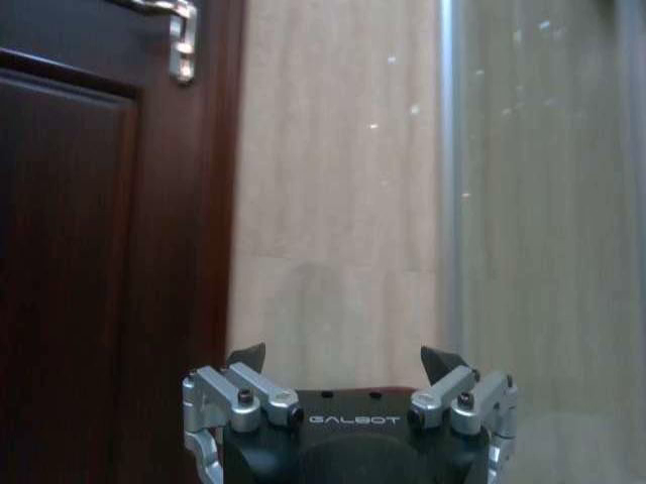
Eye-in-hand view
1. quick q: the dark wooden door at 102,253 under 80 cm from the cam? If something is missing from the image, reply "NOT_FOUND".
yes
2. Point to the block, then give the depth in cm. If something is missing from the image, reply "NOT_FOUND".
NOT_FOUND
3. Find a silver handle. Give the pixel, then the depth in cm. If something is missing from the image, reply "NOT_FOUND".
177,36, 58.7 cm
